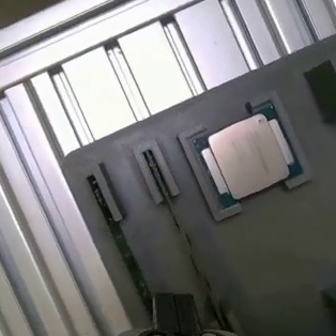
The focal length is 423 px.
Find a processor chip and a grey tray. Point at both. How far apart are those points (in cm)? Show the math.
Processor chip: pixel (249, 156), depth ≈ 24.9 cm
Grey tray: pixel (281, 259), depth ≈ 26.3 cm
Gap in the image plane ≈ 6.8 cm
Depth gap = 26.3 - 24.9 = 1.4 cm
Distance = √(gap in the image plane² + depth gap²) = √(6.8² + 1.4²) = 6.9 cm
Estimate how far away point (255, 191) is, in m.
0.250
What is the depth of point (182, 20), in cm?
27.0
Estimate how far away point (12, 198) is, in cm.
27.5
